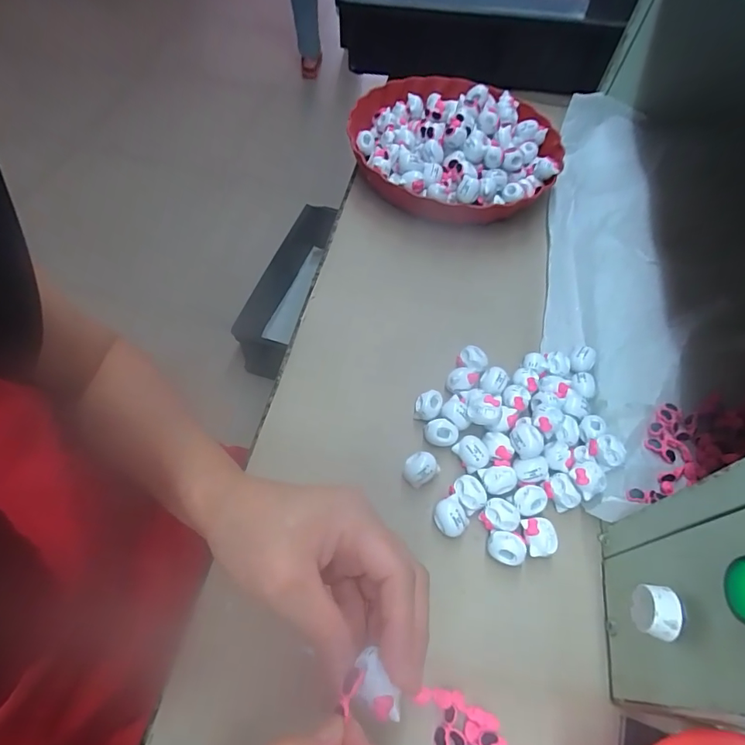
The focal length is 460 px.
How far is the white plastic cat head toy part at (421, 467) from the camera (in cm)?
34.4
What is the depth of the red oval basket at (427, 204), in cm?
53.0
